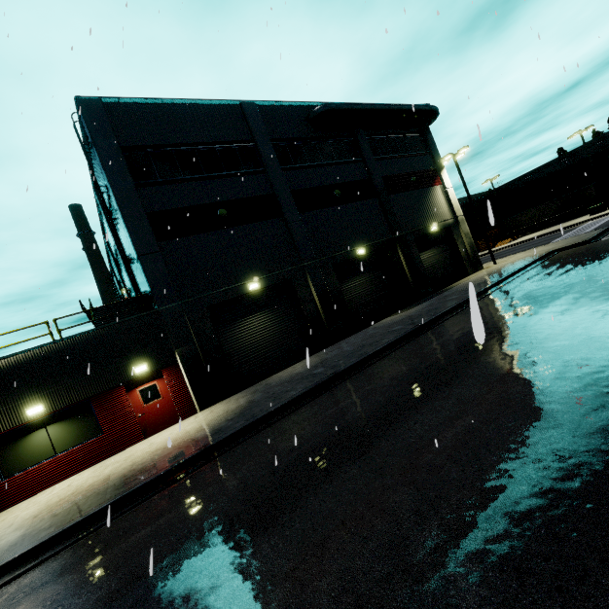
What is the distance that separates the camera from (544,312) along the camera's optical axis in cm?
1002

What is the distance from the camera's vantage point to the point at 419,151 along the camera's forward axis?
1014 inches

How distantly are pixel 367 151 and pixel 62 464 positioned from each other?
78.7 feet

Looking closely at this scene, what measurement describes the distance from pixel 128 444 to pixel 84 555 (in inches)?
271

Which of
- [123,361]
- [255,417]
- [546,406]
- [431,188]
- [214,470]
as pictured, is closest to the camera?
[546,406]

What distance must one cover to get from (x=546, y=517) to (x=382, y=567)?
1857mm

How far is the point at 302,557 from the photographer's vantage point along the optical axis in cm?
407

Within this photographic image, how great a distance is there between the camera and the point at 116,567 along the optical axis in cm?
541

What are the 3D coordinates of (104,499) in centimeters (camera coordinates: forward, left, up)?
(797, 513, -499)

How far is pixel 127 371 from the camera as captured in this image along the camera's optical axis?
12.9m

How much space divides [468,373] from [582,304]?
501cm

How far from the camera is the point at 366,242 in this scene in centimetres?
2078

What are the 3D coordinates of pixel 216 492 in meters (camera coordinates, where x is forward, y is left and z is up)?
(6.66, 1.89, -4.02)

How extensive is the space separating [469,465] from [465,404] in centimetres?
197

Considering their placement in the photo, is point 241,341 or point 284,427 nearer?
point 284,427

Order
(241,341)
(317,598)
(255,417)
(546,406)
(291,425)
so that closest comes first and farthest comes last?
(317,598)
(546,406)
(291,425)
(255,417)
(241,341)

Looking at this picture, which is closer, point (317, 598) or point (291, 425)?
point (317, 598)

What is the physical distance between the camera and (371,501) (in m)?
4.61

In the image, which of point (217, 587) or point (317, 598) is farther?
point (217, 587)

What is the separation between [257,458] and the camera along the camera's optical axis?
24.7 ft

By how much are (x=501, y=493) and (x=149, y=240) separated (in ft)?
48.8

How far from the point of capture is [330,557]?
12.8 ft

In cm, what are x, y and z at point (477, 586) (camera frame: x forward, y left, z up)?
(296, -164, -267)
